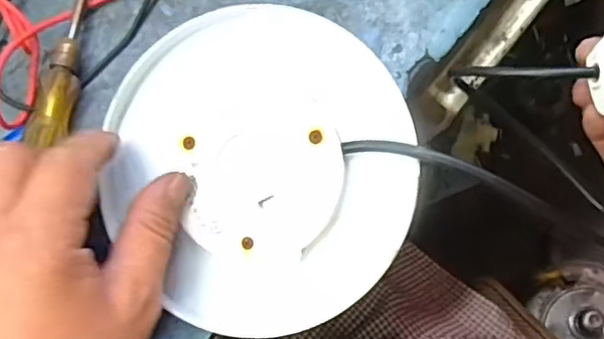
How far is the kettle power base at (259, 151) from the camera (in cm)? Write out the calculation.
Opposite edges: (259, 3), (259, 338)
True span ≈ 17.0 cm
Span in the image = 338 − 3 = 335 px
Focal length ≈ 620 px
Depth = focal length × true span / span in the image = 620 × 17.0 / 335 = 31.5 cm
